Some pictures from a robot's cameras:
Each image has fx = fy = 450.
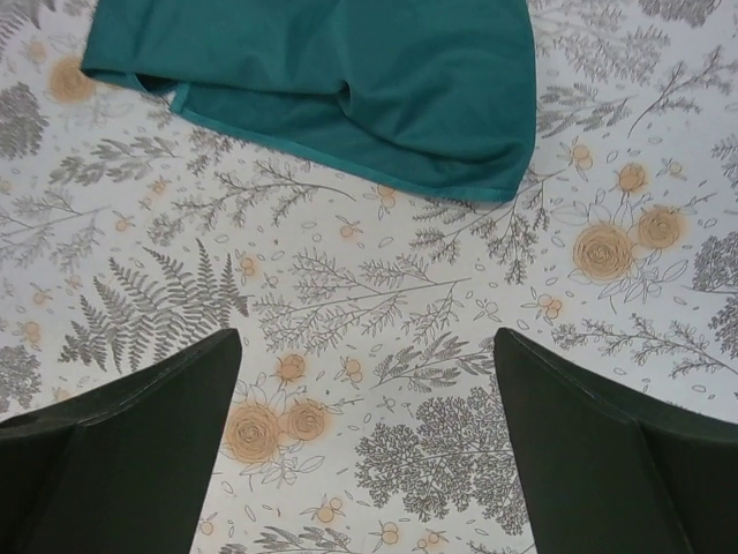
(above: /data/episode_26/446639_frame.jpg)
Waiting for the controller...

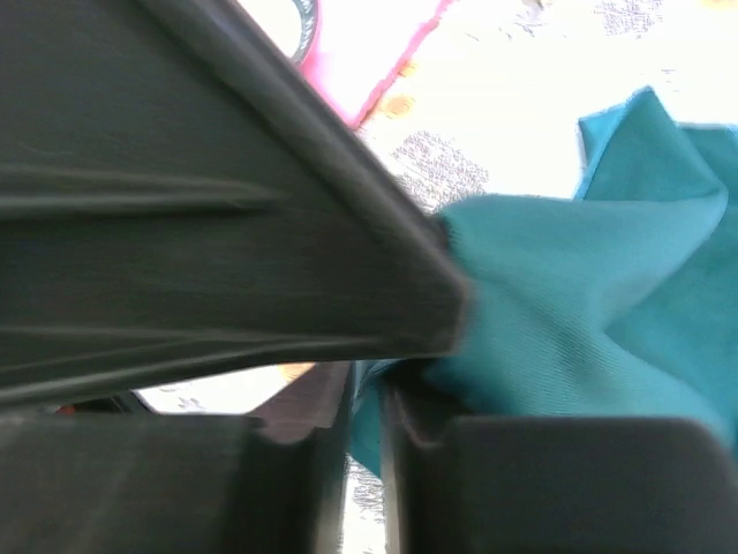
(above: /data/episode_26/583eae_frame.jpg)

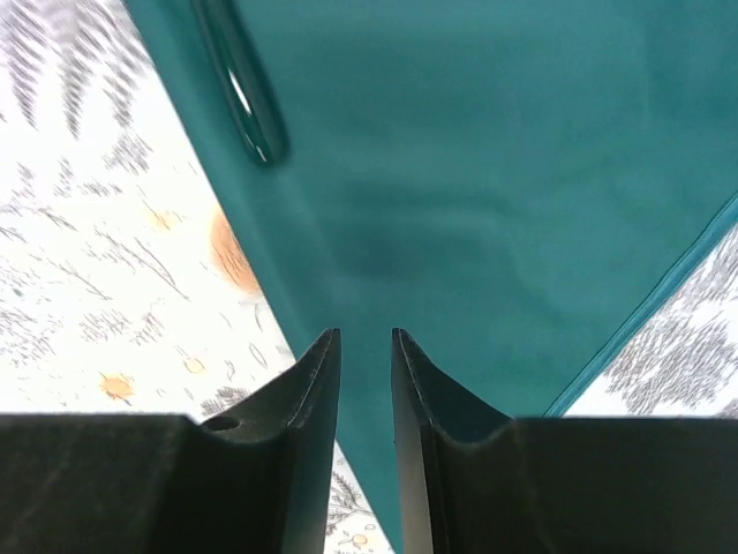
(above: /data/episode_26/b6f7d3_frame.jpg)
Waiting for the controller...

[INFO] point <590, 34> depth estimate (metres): 0.15
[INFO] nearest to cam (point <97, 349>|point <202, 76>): point <202, 76>
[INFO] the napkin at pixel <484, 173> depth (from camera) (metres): 0.17
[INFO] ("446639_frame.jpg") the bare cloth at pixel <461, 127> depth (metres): 0.32
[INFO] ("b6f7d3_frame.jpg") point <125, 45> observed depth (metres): 0.16
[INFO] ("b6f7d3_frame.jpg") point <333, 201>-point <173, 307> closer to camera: point <333, 201>
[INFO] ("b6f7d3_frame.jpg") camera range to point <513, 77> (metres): 0.16
